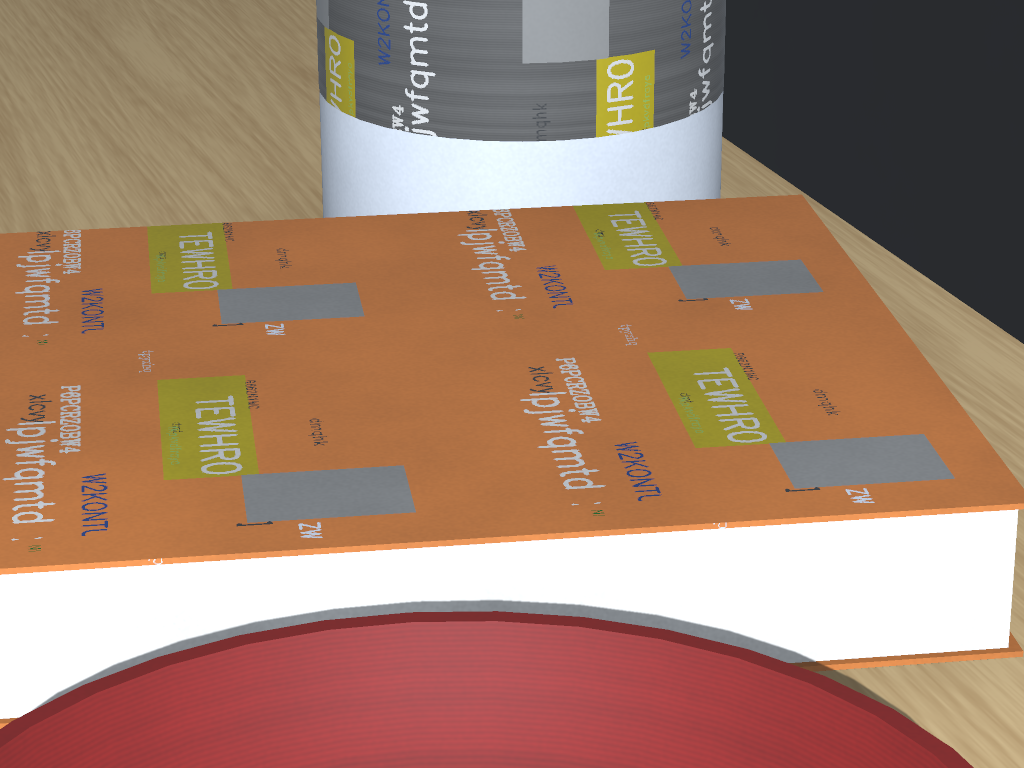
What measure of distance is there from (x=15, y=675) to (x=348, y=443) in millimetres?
69

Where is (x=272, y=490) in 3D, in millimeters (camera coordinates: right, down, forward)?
(-38, 17, 441)

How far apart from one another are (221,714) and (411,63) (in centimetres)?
22.4

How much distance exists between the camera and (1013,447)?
524 millimetres

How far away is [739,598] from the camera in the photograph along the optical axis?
1.434ft

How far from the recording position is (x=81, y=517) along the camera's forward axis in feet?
1.418

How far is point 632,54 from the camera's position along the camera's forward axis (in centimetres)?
56.8

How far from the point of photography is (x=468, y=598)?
0.430m

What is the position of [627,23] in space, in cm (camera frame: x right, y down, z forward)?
(2.3, -7.3, 56.4)

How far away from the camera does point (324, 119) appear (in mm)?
600

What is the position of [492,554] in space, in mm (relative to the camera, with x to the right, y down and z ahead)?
(-3, 26, 428)

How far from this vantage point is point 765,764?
368 mm

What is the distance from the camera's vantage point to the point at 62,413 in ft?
1.544

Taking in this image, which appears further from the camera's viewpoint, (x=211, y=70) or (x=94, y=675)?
(x=211, y=70)

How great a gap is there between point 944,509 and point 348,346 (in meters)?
0.119

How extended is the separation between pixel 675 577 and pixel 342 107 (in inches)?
7.36

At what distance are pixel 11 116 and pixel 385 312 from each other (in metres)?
0.241

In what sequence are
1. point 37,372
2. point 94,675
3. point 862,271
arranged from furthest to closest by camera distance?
point 862,271, point 37,372, point 94,675

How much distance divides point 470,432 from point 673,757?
0.102m

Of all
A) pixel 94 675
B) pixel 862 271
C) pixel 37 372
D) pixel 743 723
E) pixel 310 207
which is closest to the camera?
pixel 743 723

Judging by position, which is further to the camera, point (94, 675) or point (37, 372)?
point (37, 372)

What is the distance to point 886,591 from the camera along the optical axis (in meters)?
0.440

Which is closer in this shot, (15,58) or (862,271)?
(862,271)
